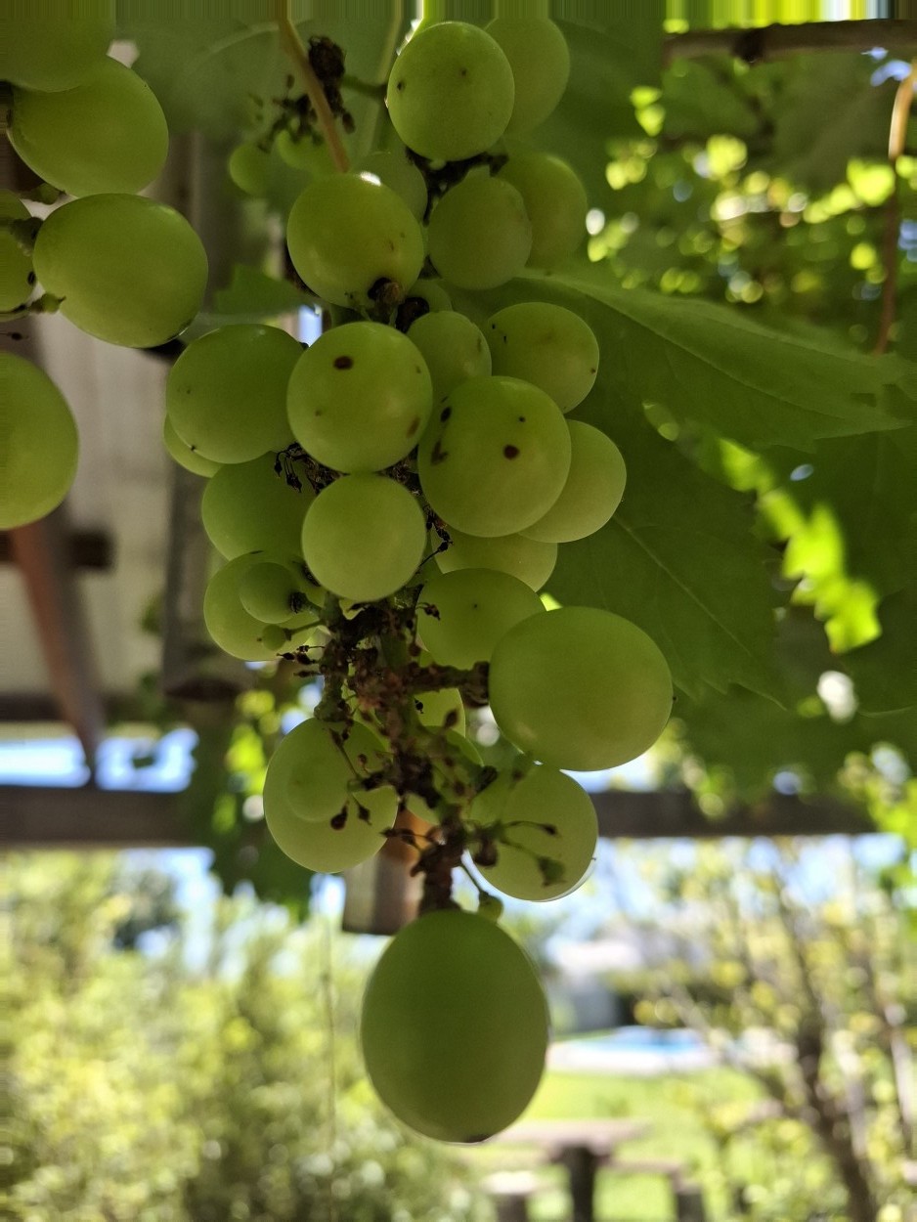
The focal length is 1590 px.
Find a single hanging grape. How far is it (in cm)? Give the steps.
Location: (455, 1026)
Endpoints: (448, 909), (459, 1139)
Size in pixels = sqrt((459 - 448)^2 + (1139 - 909)^2) = 230 px
Actual size: about 2.4 cm
Depth = focal length * actual size / size in pixels = 1590 * 2.4 / 230 = 16.6 cm
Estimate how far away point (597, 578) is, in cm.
23.0
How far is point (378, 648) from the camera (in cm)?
18.6
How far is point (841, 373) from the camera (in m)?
0.209
